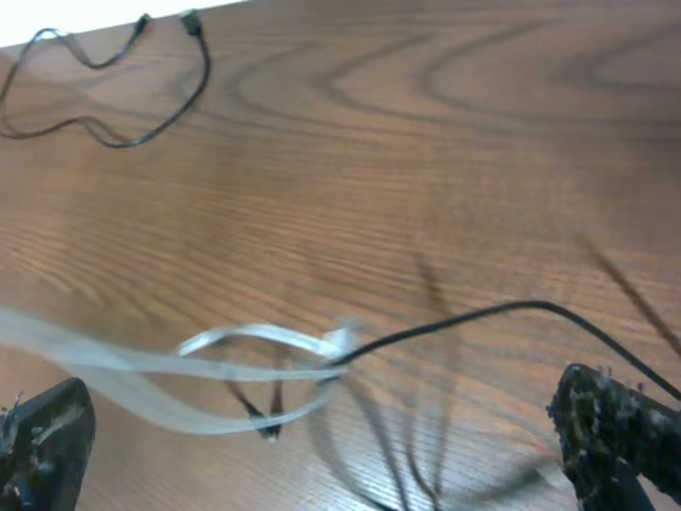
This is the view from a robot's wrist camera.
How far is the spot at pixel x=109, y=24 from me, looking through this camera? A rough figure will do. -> 60 cm, roughly.
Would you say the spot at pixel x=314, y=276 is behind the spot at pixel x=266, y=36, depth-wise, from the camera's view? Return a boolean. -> false
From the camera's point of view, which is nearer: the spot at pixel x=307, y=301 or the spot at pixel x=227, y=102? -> The spot at pixel x=307, y=301, it seems.
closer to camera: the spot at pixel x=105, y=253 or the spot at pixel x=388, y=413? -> The spot at pixel x=388, y=413 is closer to the camera.
